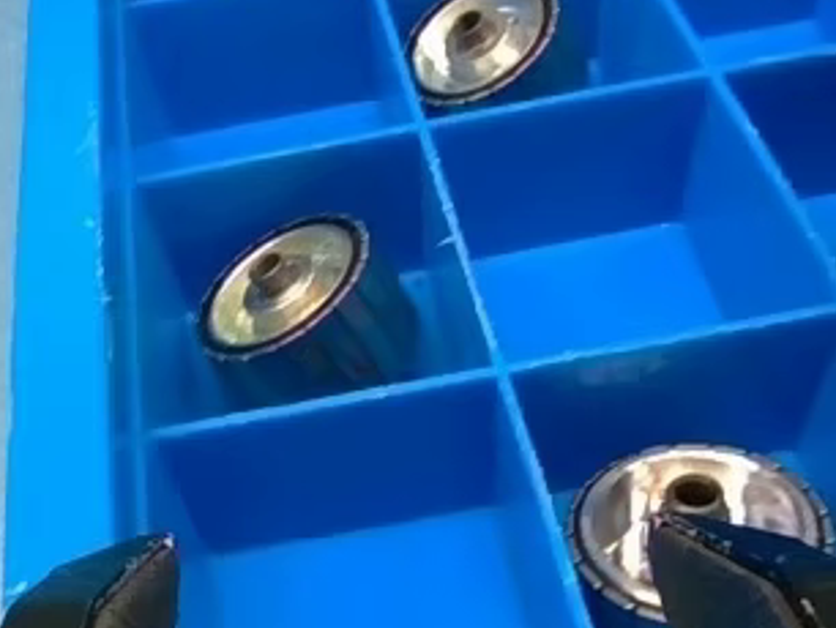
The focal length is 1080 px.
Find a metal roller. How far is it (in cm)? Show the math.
Location: (307, 318)
Endpoints: (202, 329), (403, 289)
Apparent size = √((403 − 202)² + (329 − 289)²) = 205 px
Real size ≈ 3.6 cm
Distance from the camera = focal length × real size ÷ apparent size = 1080 × 3.6 ÷ 205 = 19.0 cm
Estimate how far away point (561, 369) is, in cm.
16.2
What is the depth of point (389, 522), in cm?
18.9
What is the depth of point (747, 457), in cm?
15.8
